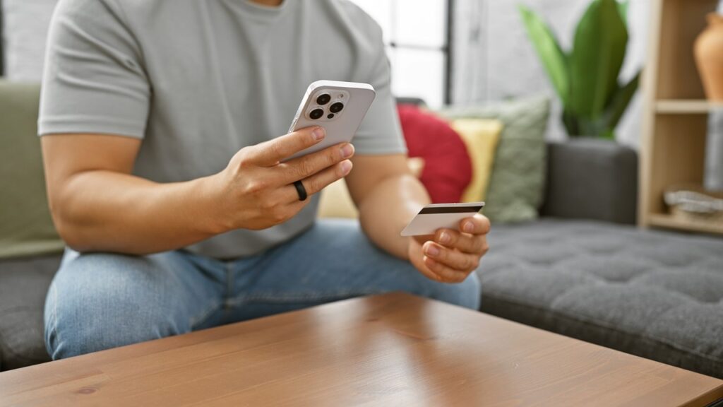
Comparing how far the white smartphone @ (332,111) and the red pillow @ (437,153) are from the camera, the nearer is the white smartphone.
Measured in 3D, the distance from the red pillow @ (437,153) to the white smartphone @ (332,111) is three feet.
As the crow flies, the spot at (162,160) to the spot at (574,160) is four feet.
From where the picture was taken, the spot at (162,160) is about five feet away.
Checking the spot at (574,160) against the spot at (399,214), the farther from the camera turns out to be the spot at (574,160).
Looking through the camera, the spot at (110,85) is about five feet away.
